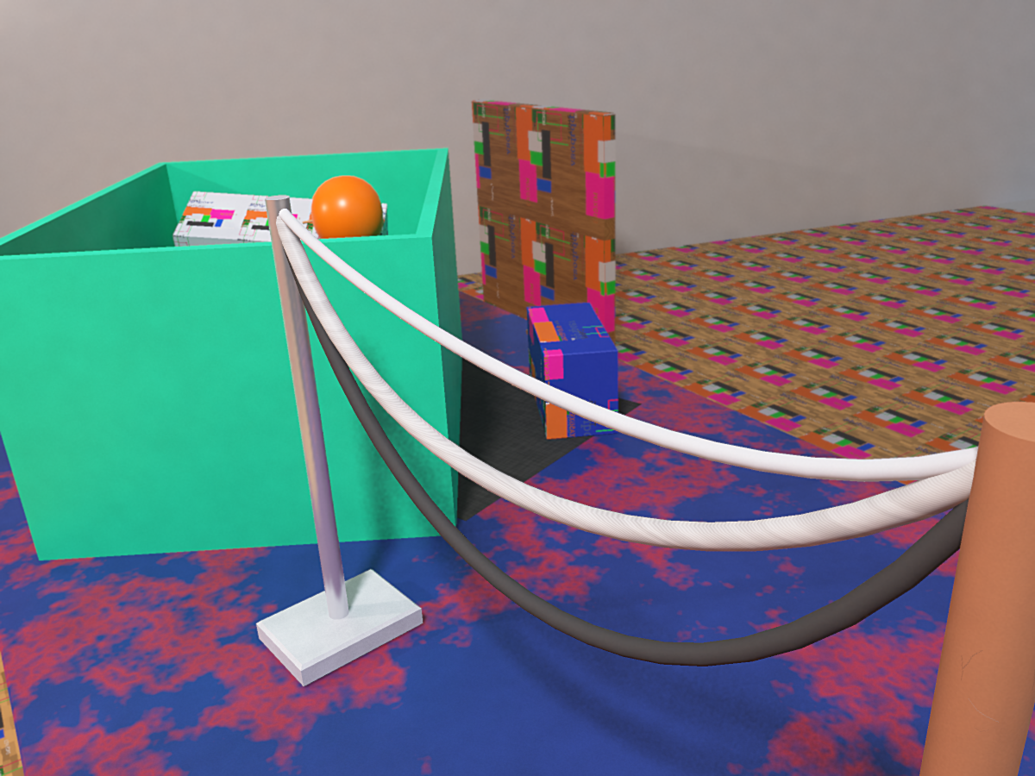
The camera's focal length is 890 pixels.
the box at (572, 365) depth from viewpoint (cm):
75.6
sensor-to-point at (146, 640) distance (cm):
55.0
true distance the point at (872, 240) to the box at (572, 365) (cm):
400.7
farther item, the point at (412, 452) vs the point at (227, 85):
point at (227, 85)
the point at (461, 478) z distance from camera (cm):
72.4
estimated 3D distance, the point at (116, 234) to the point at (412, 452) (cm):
36.9
